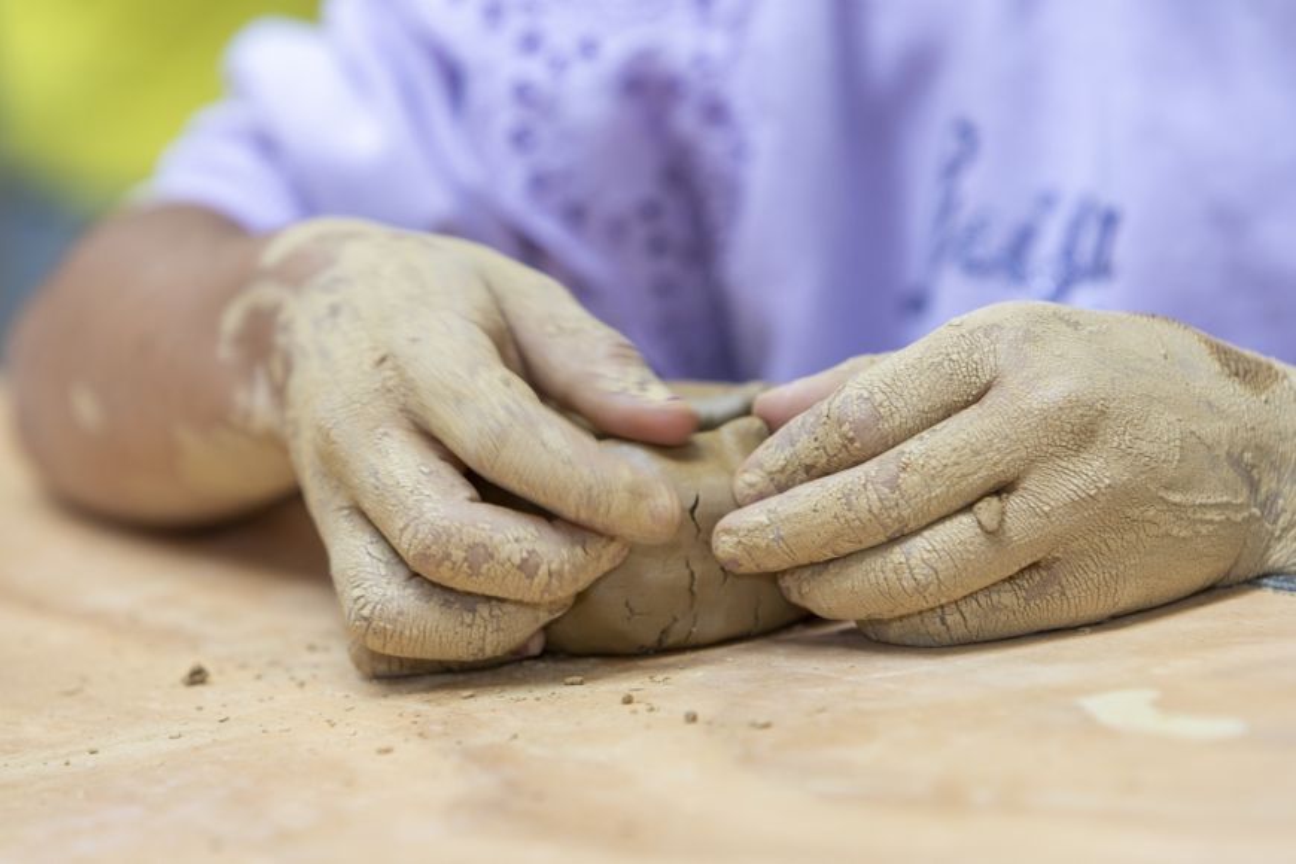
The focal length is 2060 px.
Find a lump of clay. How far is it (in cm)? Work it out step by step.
Location: (680, 566)
Endpoints: (632, 653), (757, 420)
Apparent span = sqrt((757 - 632)^2 + (653 - 420)^2) = 264 px
Physical span: about 5.5 cm
Distance = focal length * physical span / apparent span = 2060 * 5.5 / 264 = 42.9 cm
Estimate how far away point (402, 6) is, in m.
0.600
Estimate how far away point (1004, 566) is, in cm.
39.7
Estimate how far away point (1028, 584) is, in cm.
40.1
